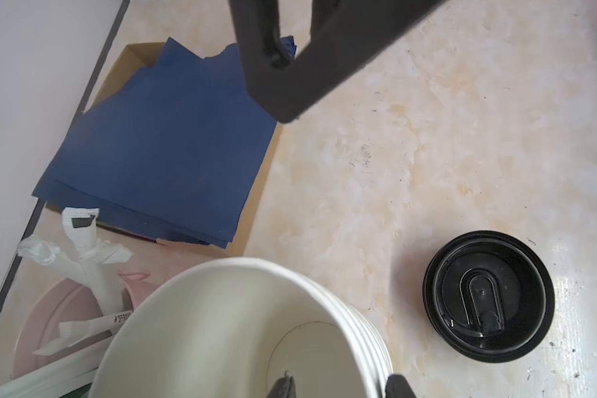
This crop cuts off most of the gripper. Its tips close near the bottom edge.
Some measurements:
From where this photo was taken, how far away is the black lid at (486,283)?
=> It's roughly 25.4 cm from the lens.
side-to-side offset of the black lid at (486,283) from fingertips
=> Estimate: 12.2 cm to the right.
